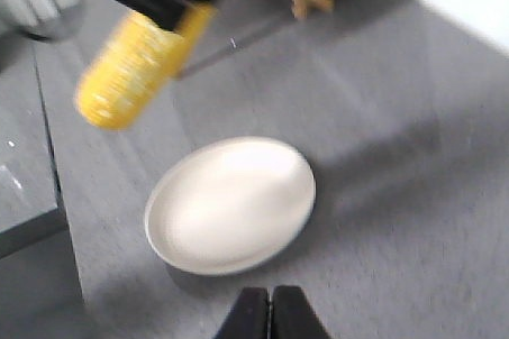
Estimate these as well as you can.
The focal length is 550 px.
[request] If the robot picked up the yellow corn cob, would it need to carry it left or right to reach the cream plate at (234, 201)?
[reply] right
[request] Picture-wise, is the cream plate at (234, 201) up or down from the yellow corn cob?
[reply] down
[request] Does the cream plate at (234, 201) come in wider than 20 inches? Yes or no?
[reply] no
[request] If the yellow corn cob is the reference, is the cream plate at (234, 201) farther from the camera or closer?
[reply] farther
